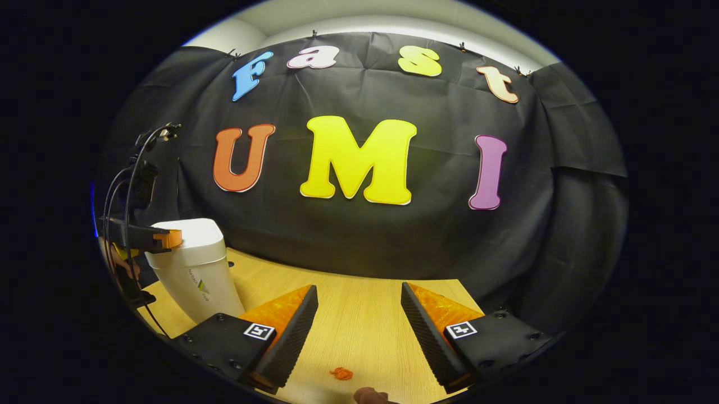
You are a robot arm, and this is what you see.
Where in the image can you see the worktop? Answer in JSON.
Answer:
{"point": [359, 330]}
